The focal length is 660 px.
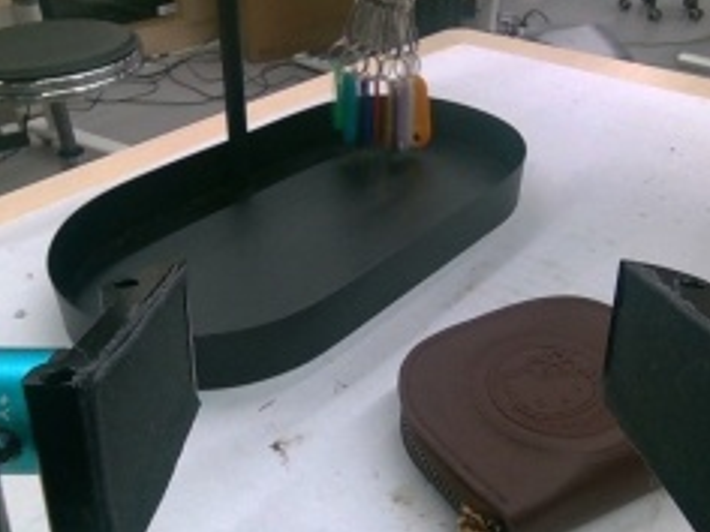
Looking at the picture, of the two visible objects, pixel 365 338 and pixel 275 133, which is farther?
pixel 275 133

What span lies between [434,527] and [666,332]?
0.485ft

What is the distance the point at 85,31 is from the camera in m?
1.170

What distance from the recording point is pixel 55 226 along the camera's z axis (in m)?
0.384

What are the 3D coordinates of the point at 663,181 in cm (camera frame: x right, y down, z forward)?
(19.8, -5.4, 42.4)

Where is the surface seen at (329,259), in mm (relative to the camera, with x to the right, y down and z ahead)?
(-14, -3, 351)

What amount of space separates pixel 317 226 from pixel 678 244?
201 mm

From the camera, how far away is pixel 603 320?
0.265m

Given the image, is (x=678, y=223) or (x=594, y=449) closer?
(x=594, y=449)

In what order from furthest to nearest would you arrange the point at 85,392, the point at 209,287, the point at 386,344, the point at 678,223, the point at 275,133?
1. the point at 275,133
2. the point at 678,223
3. the point at 209,287
4. the point at 386,344
5. the point at 85,392

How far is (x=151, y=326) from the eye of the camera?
0.089 metres

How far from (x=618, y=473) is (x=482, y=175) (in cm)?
24.9

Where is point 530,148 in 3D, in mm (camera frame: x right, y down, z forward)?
(124, -82, 468)

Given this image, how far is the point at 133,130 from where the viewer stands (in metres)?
2.109

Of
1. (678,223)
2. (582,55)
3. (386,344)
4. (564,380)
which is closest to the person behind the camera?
(564,380)

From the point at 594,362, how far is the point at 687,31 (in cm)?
322.0

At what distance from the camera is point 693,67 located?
2556 millimetres

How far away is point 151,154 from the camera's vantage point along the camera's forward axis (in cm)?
48.6

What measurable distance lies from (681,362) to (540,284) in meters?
0.249

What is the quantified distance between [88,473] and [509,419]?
0.175 meters

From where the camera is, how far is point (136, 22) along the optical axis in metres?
2.696

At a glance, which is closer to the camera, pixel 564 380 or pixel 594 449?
pixel 594 449

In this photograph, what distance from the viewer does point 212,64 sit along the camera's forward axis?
2646mm
